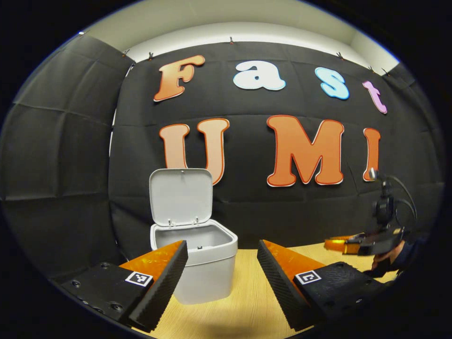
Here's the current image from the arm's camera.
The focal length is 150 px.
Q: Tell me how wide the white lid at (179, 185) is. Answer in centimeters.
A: It measures about 21.3 cm.
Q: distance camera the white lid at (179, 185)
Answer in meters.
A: 0.476 m, roughly.
